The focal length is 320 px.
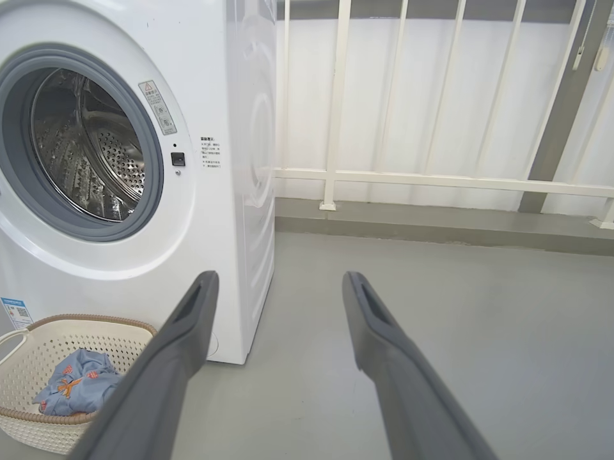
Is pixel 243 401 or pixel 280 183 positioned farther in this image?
pixel 280 183

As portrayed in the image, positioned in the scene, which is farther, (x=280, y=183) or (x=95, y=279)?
(x=280, y=183)

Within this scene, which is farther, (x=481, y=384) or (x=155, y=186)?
(x=481, y=384)

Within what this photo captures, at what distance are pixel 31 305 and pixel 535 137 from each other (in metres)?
1.712

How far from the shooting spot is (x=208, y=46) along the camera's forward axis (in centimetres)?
40.0

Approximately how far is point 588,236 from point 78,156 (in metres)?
1.731

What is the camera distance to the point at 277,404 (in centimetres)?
61.2

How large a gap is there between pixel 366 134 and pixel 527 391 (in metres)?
0.987

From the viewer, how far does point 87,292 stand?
1.967 feet

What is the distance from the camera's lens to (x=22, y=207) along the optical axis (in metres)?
0.540

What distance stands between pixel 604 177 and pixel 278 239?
1.278m

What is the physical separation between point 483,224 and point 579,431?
2.901 feet

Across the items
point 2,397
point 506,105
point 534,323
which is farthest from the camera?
point 506,105

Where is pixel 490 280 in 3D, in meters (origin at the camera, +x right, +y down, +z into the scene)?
(0.588, 0.162, 1.091)

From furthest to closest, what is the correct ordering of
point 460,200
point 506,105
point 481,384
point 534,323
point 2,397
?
point 460,200 → point 506,105 → point 534,323 → point 481,384 → point 2,397

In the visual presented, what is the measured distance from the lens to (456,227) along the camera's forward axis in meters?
1.333

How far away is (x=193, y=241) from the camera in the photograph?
53.0 cm

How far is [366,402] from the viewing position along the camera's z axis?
635mm

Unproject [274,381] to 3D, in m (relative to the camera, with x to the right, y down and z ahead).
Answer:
(-0.071, 0.319, 0.659)

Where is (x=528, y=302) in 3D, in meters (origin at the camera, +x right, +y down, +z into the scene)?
(0.640, 0.212, 0.988)

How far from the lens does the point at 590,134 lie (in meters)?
1.219

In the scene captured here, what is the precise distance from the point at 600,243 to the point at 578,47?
711 mm

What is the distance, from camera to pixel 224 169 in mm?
473
